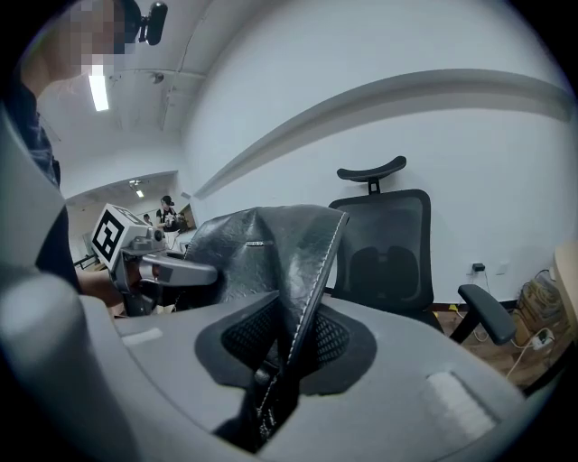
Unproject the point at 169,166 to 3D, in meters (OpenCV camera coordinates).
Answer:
(-2.578, -1.340, 2.215)

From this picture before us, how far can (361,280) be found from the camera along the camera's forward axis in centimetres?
58.1

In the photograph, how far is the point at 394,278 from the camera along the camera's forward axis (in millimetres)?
500

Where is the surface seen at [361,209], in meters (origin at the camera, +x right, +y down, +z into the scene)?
(0.378, -0.099, 0.660)

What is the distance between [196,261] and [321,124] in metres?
1.016

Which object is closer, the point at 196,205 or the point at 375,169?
the point at 375,169

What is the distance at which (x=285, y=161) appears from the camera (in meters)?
1.047

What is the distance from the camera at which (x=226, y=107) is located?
3.602 feet

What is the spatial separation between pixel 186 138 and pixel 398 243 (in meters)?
3.519

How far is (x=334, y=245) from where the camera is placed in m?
0.100

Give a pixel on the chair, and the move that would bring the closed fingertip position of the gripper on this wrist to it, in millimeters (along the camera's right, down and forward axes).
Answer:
(384, 249), offset (439, 42, 438)

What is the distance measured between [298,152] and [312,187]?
0.932 feet

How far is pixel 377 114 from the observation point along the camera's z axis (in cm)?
55.2

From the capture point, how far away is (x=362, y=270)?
1.905 feet

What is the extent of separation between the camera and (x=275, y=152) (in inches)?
42.35

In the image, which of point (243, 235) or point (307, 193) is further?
point (307, 193)

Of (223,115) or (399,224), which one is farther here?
(223,115)

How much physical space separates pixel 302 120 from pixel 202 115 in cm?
178.4
